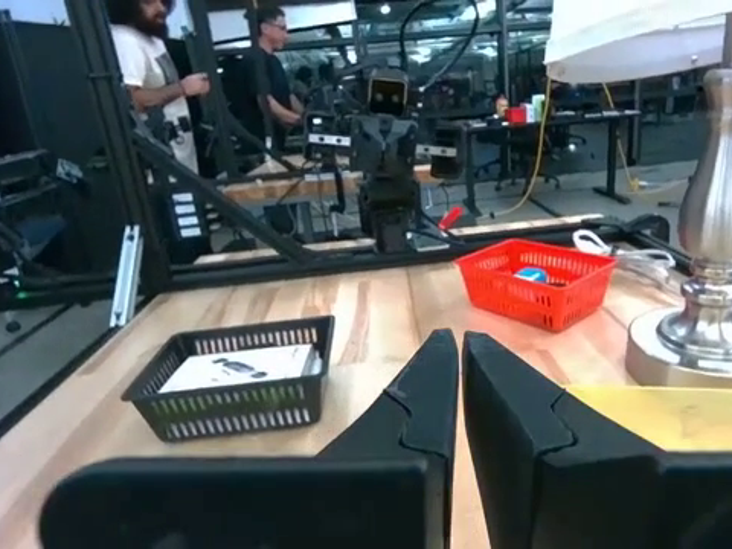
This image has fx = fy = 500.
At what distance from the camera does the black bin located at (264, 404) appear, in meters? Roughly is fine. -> 0.39 m
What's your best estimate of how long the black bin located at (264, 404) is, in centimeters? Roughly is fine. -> 16 cm
